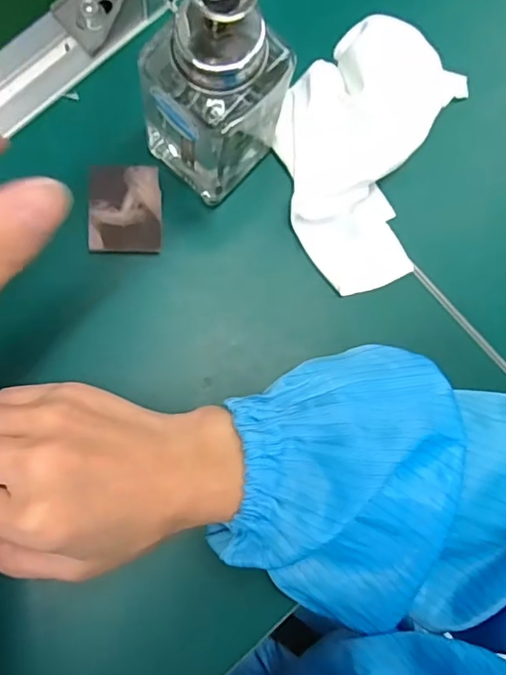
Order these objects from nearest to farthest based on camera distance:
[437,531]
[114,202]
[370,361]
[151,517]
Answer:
[151,517], [437,531], [370,361], [114,202]

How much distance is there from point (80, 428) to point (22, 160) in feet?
0.563

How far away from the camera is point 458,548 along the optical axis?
269 mm

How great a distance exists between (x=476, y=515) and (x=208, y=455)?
5.15 inches

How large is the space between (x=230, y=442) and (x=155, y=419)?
35mm

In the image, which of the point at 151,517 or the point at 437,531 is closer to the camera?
the point at 151,517

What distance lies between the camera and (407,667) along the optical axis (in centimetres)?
25.5

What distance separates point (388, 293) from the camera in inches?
12.93

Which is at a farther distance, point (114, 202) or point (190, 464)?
point (114, 202)

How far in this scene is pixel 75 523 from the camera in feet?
0.668

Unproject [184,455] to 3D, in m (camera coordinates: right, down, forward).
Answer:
(-0.030, 0.052, 0.237)

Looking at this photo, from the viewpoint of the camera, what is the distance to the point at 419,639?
0.258 meters

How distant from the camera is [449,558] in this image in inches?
10.66

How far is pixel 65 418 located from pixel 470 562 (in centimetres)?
20.6

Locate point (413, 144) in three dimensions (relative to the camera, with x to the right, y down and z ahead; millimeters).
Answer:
(83, -98, 309)

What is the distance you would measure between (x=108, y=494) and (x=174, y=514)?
32 millimetres

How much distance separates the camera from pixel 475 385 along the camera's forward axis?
322mm

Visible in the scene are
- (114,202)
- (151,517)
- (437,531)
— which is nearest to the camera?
(151,517)

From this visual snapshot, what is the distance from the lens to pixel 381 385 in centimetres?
26.5

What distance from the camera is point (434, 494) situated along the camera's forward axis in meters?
0.251

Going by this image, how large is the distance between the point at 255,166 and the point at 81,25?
4.92 inches

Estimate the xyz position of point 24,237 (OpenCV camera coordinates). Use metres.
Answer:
(-0.072, -0.031, 0.177)
